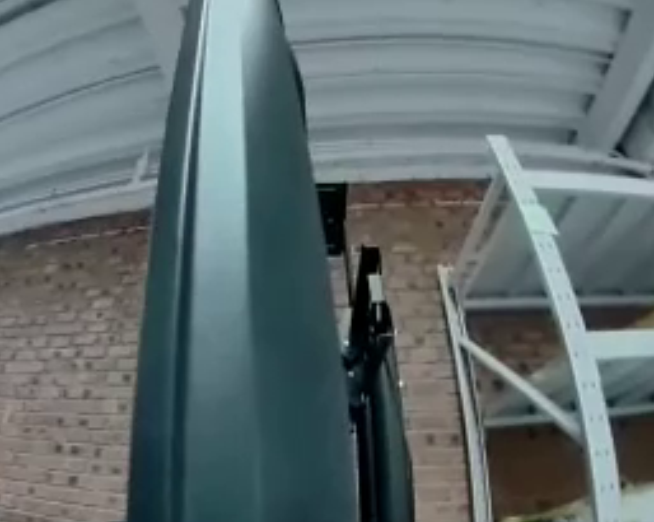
depth to the spot at pixel (449, 42) (m) = 1.69
sensor-to-spot at pixel (105, 350) distance (m) = 1.36
farther one between the spot at pixel (11, 110) and the spot at pixel (459, 497) = spot at pixel (11, 110)
